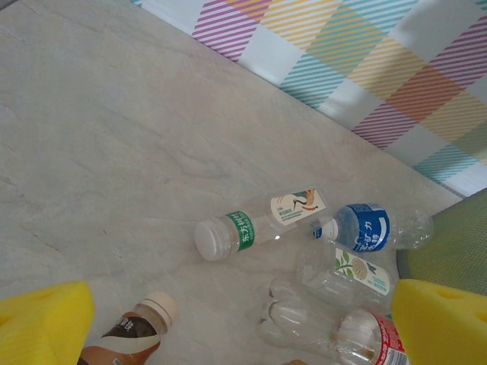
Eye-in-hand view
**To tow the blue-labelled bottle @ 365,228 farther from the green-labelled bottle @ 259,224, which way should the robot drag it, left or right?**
right

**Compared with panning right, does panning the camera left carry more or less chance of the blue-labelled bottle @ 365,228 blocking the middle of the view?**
less

